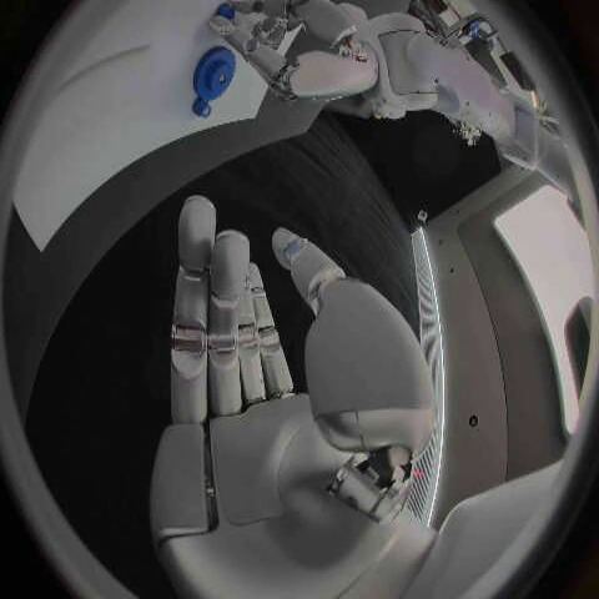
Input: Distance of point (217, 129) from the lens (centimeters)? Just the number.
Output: 21.2
